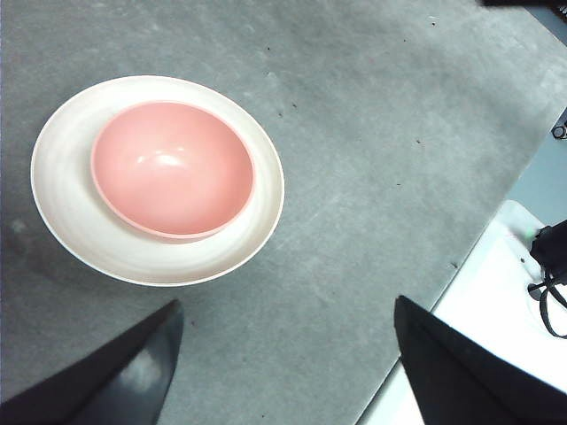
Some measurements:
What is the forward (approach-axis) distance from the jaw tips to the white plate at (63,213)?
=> 0.156 m.
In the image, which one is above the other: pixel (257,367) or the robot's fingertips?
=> The robot's fingertips.
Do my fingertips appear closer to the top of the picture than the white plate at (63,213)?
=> No.
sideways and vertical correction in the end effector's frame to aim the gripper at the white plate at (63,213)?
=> 0.157 m to the left and 0.027 m down.
